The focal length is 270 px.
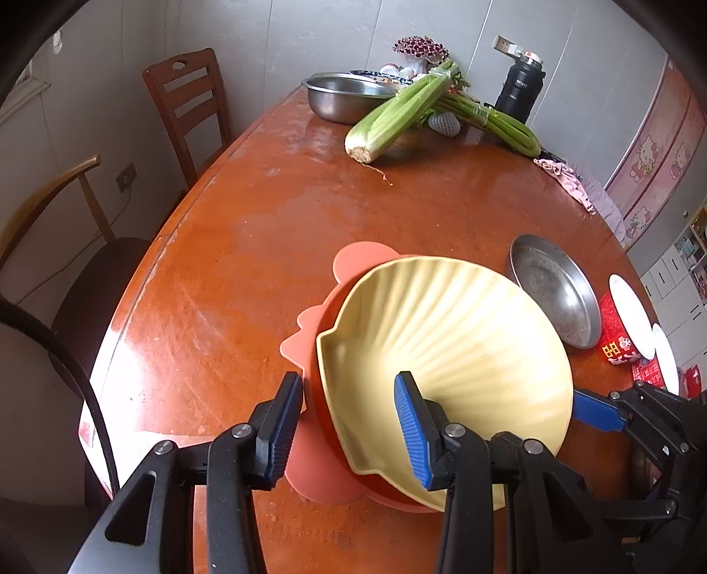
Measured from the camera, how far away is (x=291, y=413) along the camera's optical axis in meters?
0.092

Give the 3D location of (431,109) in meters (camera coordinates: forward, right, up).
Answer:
(0.383, 0.149, 0.367)

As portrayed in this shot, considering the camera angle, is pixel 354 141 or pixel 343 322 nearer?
pixel 343 322

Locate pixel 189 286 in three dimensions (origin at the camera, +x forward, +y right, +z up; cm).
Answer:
(17.3, -11.7, 1.7)

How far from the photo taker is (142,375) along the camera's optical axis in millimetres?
132

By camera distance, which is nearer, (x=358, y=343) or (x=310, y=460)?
(x=310, y=460)

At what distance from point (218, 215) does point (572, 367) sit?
1.160 ft

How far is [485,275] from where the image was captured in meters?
0.159

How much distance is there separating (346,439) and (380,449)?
21 mm

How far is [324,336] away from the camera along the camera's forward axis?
127 mm

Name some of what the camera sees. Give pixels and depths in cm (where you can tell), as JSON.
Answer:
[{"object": "brown table", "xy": [266, 247], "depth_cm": 20.2}, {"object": "pale yellow shell-shaped bowl", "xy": [464, 344], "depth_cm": 15.2}, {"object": "steel basin", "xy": [344, 96], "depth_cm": 30.9}, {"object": "black flask", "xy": [519, 96]}]

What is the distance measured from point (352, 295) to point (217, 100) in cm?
115.3

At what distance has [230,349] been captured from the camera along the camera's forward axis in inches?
6.08

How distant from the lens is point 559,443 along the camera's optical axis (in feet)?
0.313

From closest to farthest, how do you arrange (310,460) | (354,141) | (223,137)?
(310,460) → (354,141) → (223,137)

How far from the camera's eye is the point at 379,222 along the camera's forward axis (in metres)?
0.237

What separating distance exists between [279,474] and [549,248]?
328mm

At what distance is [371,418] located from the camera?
12.3 cm
